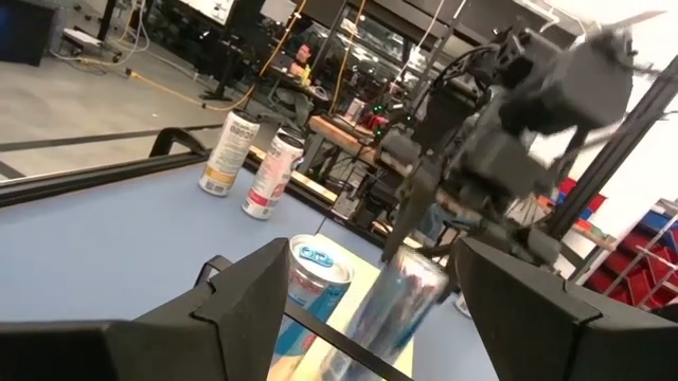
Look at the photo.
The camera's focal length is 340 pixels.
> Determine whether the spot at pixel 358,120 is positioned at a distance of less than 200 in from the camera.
Yes.
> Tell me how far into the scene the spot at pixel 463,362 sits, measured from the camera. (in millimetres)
Approx. 527 mm.
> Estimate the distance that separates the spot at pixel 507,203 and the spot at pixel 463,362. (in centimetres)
Approx. 36.5 cm.
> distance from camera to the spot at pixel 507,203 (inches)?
Approx. 10.7 in.
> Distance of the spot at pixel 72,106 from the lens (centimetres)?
Approx. 245.5 cm.
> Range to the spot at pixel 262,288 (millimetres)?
Approx. 79 mm.
